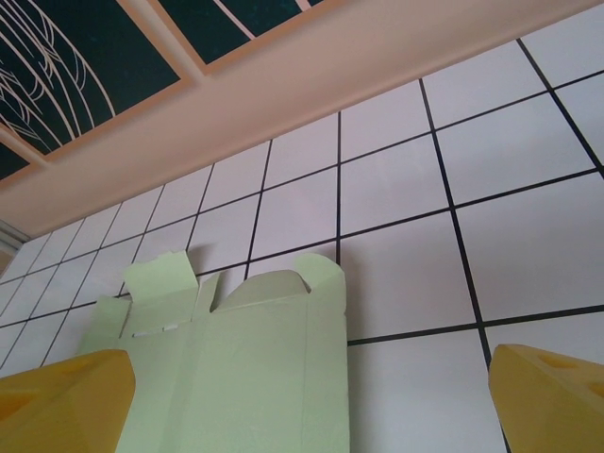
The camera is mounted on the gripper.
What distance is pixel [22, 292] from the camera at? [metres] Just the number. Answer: 0.614
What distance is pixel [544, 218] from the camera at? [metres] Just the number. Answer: 0.256
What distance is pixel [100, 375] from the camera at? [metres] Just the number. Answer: 0.081
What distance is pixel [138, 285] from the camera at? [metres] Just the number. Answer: 0.433
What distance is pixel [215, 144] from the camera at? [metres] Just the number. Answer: 0.559
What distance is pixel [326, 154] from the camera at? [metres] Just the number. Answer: 0.422
